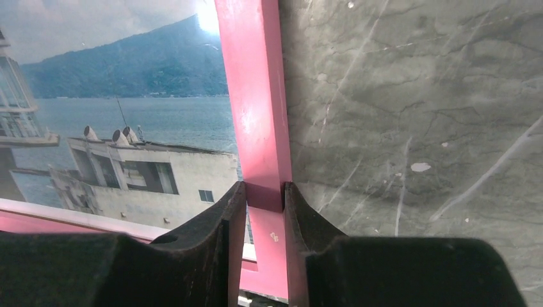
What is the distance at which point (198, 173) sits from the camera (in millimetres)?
170

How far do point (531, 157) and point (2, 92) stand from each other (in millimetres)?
318

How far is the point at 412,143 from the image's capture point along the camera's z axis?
132 mm

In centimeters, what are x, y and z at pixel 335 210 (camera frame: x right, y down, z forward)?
(3.5, 3.4, 16.3)

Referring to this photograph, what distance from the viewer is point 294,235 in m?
0.08

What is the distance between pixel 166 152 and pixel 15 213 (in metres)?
0.22

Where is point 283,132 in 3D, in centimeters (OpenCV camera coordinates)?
(0.3, -1.0, 13.6)

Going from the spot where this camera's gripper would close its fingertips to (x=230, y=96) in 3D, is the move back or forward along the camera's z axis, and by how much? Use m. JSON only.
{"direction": "back", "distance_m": 0.020}

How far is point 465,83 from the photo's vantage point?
4.52 inches

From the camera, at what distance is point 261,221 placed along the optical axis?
0.15 meters

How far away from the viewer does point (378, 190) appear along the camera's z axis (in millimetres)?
149

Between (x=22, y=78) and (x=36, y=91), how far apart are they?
1.1 centimetres

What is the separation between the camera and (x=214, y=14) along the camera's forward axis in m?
0.12

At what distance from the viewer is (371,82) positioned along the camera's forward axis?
0.415 feet

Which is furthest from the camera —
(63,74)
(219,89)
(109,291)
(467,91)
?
(63,74)

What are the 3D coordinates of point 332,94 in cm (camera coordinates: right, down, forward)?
(2.7, -2.8, 13.4)

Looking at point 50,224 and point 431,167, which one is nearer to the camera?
point 431,167

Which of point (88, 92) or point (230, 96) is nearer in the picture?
point (230, 96)

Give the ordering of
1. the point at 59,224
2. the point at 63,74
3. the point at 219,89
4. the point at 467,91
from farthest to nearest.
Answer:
1. the point at 59,224
2. the point at 63,74
3. the point at 219,89
4. the point at 467,91

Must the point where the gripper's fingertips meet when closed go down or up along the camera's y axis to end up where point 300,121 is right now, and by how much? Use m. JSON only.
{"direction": "up", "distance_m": 0.035}

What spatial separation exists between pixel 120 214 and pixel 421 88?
22.2 centimetres

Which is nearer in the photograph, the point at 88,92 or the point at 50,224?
the point at 88,92

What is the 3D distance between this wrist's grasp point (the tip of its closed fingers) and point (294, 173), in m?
0.02

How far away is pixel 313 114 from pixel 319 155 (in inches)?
0.92

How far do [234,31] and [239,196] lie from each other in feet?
0.23

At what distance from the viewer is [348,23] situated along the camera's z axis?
119mm

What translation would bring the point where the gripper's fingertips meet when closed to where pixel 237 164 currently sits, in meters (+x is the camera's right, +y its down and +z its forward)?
(-0.017, -0.012, 0.009)
